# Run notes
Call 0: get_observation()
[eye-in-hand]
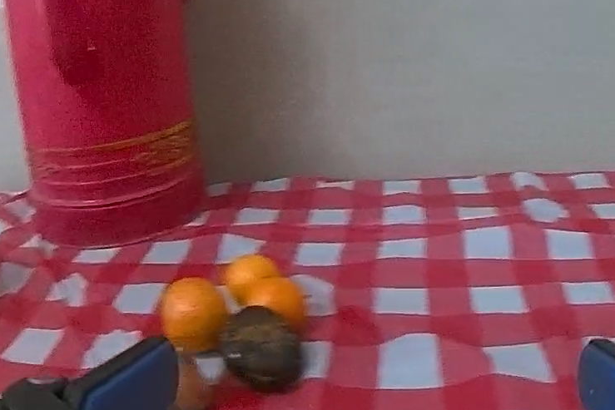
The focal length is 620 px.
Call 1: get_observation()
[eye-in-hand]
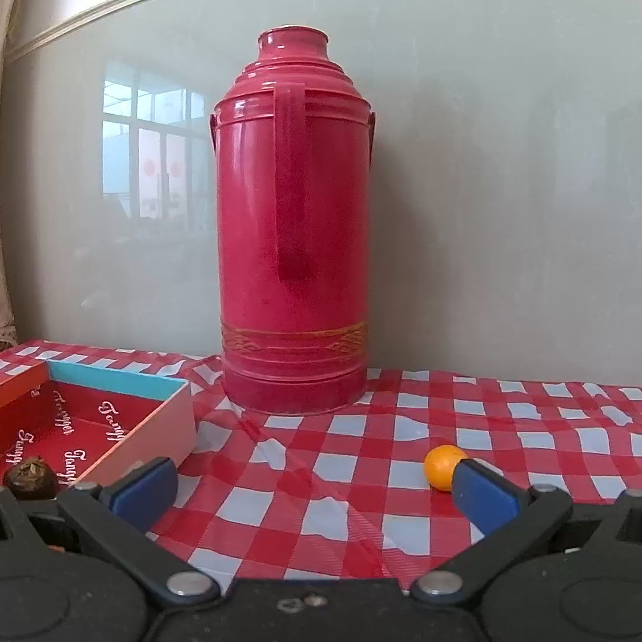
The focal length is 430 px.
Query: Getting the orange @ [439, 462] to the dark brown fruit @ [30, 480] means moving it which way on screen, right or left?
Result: left
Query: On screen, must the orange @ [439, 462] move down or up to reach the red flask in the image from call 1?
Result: up
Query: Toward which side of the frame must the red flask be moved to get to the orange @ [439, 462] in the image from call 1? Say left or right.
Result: right
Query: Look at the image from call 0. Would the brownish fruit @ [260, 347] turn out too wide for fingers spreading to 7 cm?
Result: no
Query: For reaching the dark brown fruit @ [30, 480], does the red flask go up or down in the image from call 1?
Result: down
